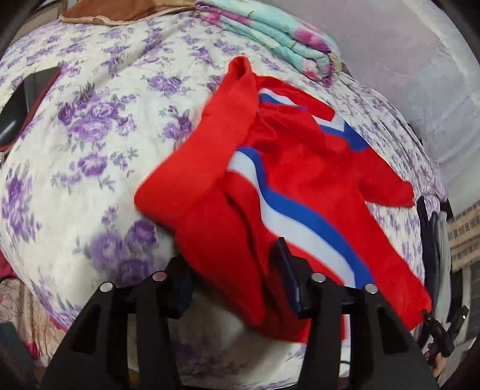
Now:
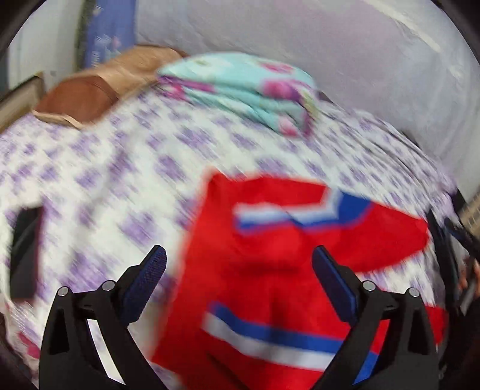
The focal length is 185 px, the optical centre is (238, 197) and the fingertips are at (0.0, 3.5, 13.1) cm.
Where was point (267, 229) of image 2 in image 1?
[288, 106]
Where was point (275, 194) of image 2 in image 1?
[296, 97]
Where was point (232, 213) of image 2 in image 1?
[258, 93]
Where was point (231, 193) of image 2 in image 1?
[258, 82]
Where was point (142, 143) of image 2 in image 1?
[176, 37]
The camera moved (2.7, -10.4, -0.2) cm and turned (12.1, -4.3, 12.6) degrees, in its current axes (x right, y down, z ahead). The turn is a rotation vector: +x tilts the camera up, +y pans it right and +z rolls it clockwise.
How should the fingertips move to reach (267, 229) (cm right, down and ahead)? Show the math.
In image 1: (288, 106)
Lens distortion: too large to triangulate
Estimated depth ≈ 21.3 cm
Right of the camera = (x − centre x) × depth / focal length = (267 − 238) × 21.3 / 185 = 3.3 cm
Down from the camera = (y − centre y) × depth / focal length = (229 − 197) × 21.3 / 185 = 3.7 cm
From the fingertips = (right, down, depth) − fingertips = (3.3, 3.7, 21.3) − (0.0, 3.5, 13.1) = (3.3, 0.2, 8.2) cm
Between the fingers? no
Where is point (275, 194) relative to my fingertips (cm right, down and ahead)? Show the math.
In image 1: (296, 97)
Lens distortion: too large to triangulate
Estimated depth ≈ 26.3 cm
Right of the camera = (x − centre x) × depth / focal length = (275 − 238) × 26.3 / 185 = 5.3 cm
Down from the camera = (y − centre y) × depth / focal length = (194 − 197) × 26.3 / 185 = -0.4 cm
From the fingertips = (right, down, depth) − fingertips = (5.3, -0.4, 26.3) − (0.0, 3.5, 13.1) = (5.3, -3.9, 13.2) cm
Between the fingers? no
